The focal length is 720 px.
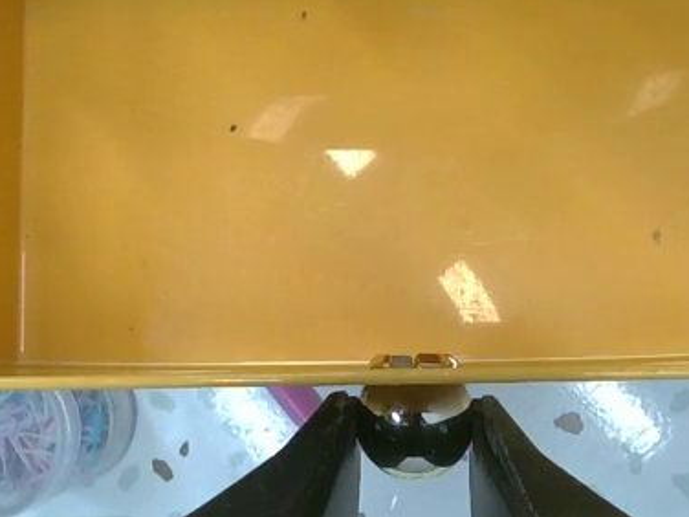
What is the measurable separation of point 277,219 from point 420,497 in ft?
0.451

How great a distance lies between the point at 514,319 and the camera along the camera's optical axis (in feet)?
0.610

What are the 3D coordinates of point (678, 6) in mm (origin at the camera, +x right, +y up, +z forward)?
(87, 66, 185)

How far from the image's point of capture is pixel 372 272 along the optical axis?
0.191 meters

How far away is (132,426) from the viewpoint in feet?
0.955

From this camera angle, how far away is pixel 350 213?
193 mm

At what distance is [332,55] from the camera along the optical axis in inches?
7.73

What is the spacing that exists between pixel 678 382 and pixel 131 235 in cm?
20.1

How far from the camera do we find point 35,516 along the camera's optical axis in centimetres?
29.8

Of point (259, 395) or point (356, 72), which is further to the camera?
point (259, 395)

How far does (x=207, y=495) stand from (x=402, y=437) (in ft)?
0.609

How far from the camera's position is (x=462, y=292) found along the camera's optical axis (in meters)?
0.188

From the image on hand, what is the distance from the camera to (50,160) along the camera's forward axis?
202 mm

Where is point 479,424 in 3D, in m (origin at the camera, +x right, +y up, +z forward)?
(0.024, -0.029, 0.123)

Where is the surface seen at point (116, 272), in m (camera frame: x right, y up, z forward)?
(-0.060, -0.004, 0.198)

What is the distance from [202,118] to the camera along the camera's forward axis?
0.199m

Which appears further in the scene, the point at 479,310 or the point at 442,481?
the point at 442,481

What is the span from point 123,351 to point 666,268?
0.145m

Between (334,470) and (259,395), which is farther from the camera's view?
(259,395)

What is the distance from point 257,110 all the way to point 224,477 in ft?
0.511

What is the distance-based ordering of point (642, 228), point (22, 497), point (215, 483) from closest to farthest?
point (642, 228), point (22, 497), point (215, 483)

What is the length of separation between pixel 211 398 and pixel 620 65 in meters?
0.193

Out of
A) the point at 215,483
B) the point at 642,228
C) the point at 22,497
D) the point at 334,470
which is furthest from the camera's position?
the point at 215,483
